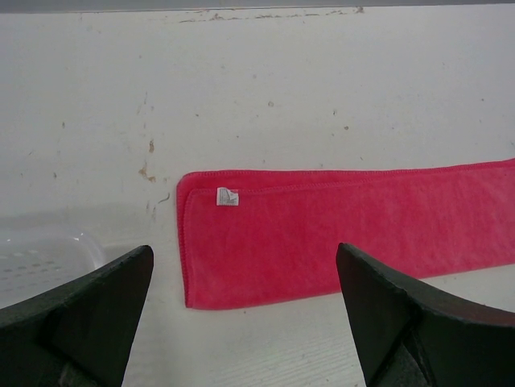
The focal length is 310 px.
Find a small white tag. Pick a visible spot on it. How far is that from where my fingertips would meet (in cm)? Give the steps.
Where the fingertips would meet: pixel (245, 248), depth: about 14.8 cm
Small white tag: pixel (226, 197), depth: about 36.2 cm
Forward = object depth - fingertip depth = 36.2 - 14.8 = 21.4 cm
Right of the fingertips: about -3.4 cm
Down from the fingertips: about -2.2 cm
Total distance = sqrt(forward^2 + right^2 + down^2) = sqrt(21.4^2 + (-3.4)^2 + (-2.2)^2) = 21.8 cm
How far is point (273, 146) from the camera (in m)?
0.401
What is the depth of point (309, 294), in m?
0.348
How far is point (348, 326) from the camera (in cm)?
35.3
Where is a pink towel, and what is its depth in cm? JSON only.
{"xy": [261, 249], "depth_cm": 35.6}
